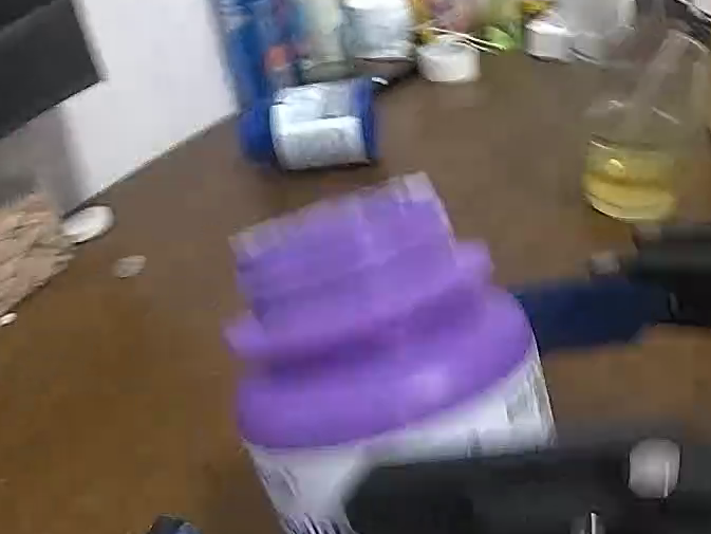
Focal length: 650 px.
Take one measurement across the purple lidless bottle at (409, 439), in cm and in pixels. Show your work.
True size ≈ 5.5 cm
Opposite edges: (267, 491), (545, 390)
Size in pixels = sqrt((545 - 267)^2 + (491 - 390)^2) = 296 px
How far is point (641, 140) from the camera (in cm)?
34.6
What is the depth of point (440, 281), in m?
0.11
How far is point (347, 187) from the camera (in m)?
0.46
